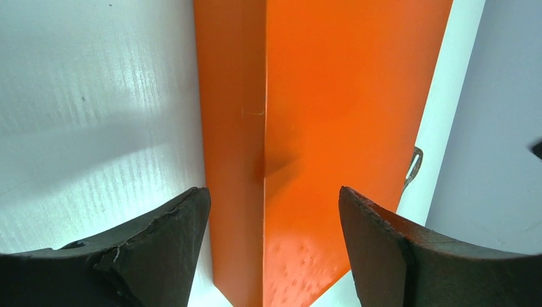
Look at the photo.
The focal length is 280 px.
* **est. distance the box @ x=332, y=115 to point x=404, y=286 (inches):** 4.7
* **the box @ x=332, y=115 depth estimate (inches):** 7.0
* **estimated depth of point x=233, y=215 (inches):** 7.3
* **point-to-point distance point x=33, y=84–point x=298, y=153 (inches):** 5.3
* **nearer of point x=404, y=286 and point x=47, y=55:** point x=404, y=286
